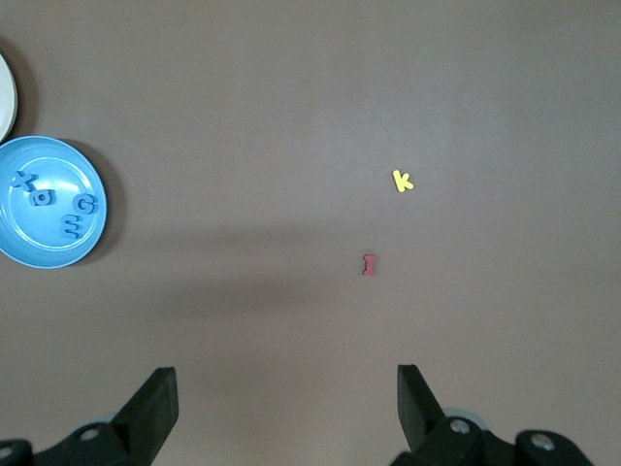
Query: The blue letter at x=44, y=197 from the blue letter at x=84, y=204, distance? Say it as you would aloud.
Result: sixty-five millimetres
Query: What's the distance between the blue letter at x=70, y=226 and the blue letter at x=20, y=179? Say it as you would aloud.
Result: one hundred two millimetres
